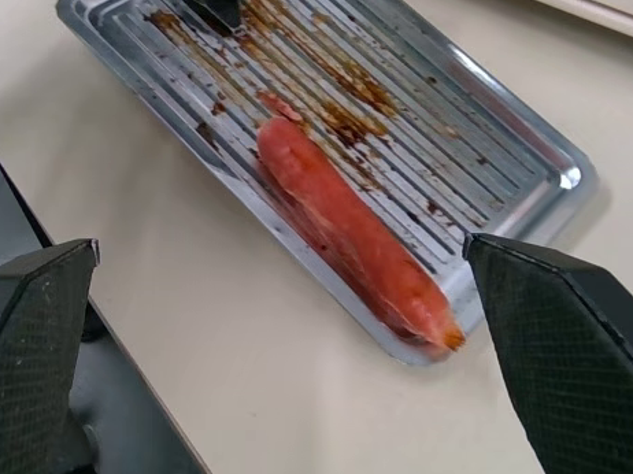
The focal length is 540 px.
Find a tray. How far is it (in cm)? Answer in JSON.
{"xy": [441, 150], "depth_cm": 24.9}
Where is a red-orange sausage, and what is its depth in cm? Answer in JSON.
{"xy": [399, 292], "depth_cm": 19.6}
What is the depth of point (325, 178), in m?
0.22
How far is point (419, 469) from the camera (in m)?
0.16
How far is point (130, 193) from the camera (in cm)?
24.8
